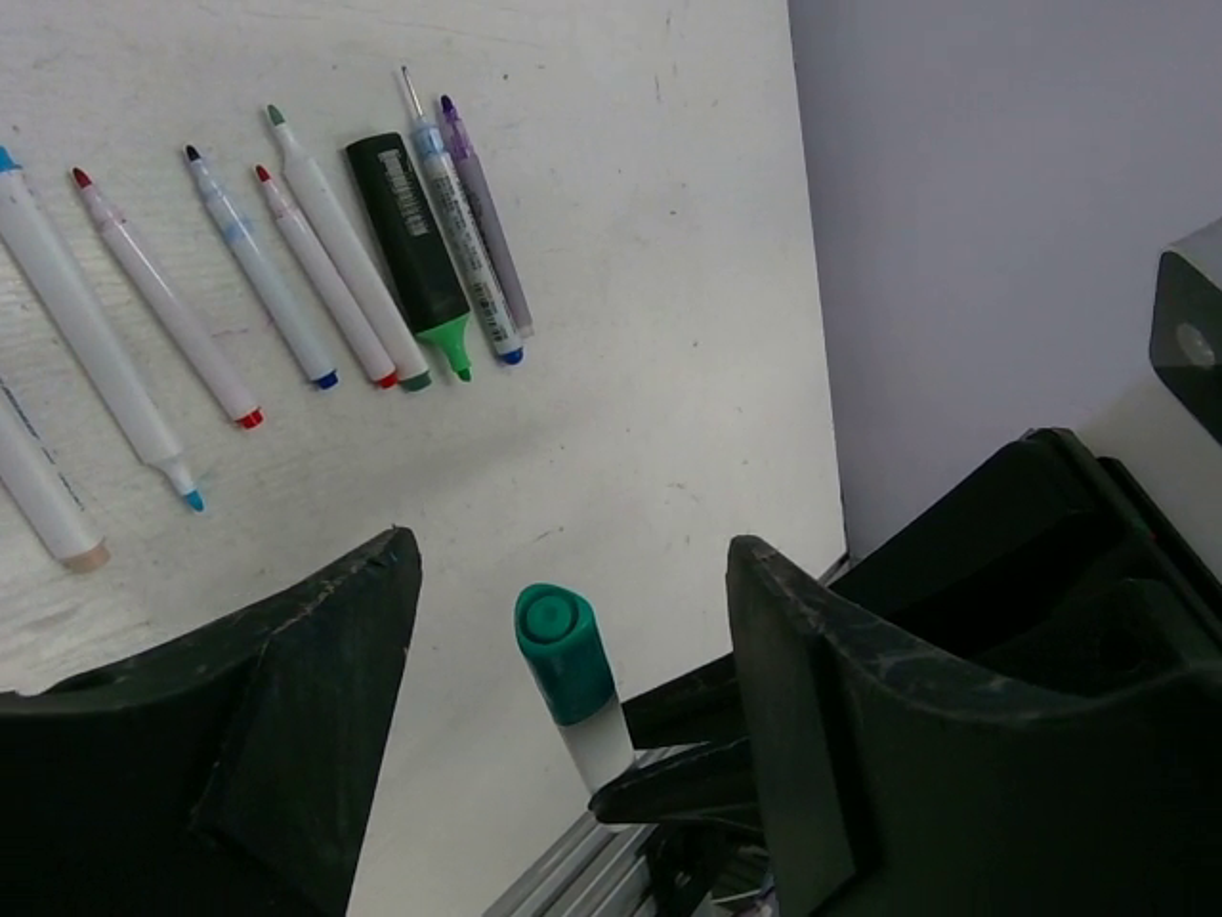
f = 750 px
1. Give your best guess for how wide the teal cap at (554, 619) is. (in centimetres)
1.3 cm
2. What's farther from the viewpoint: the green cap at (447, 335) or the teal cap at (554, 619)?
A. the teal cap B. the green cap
B. the green cap
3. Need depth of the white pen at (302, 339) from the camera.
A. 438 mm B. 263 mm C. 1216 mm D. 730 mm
B. 263 mm
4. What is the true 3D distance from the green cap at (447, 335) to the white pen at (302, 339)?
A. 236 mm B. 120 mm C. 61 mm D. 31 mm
C. 61 mm
